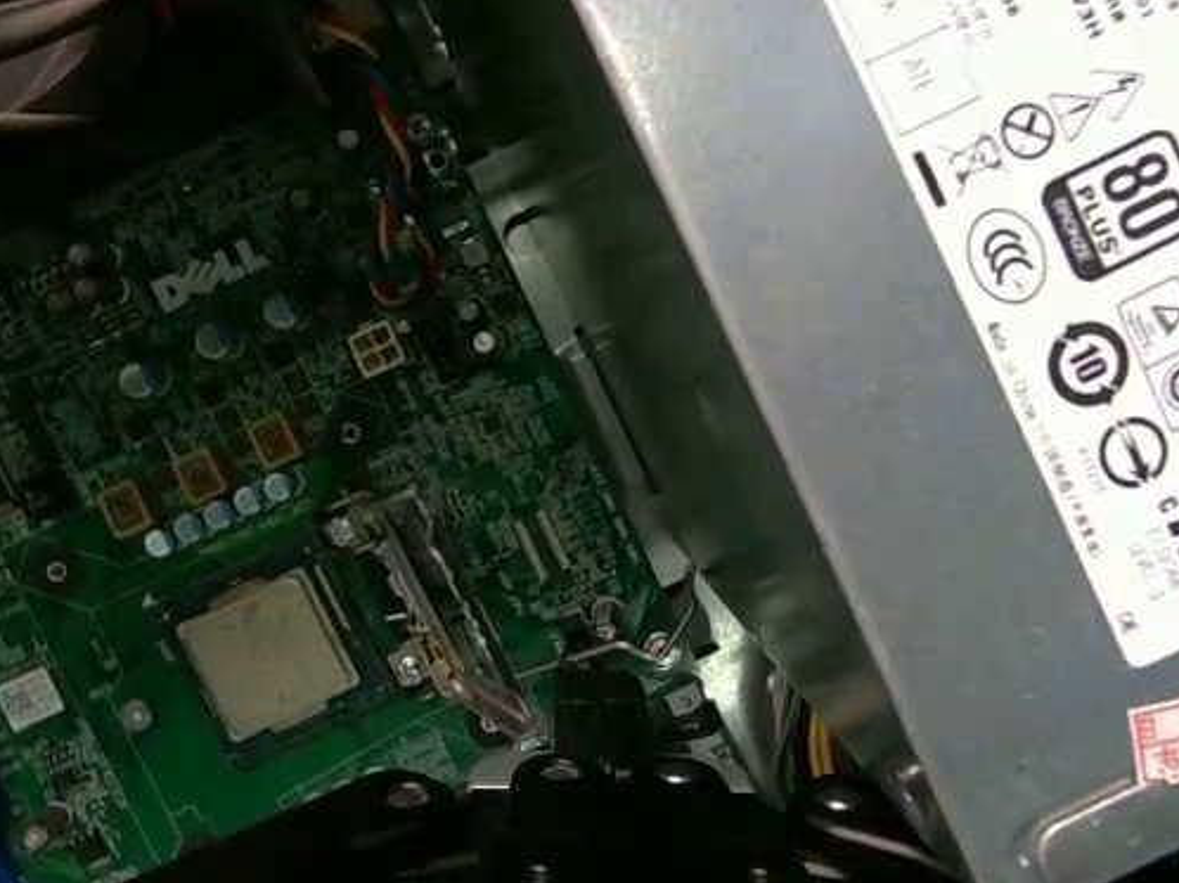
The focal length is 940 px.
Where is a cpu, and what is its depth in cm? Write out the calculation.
Position in the image: (268, 652)
Edges: (235, 591), (300, 722)
Apparent span = sqrt((300 - 235)^2 + (722 - 591)^2) = 146 px
Actual span: about 3.4 cm
Depth = focal length * actual span / apparent span = 940 * 3.4 / 146 = 21.9 cm
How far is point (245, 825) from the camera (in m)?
0.220
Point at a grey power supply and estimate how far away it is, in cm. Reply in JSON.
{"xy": [938, 301], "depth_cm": 7.5}
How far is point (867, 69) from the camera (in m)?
0.074
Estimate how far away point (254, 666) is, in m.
0.212
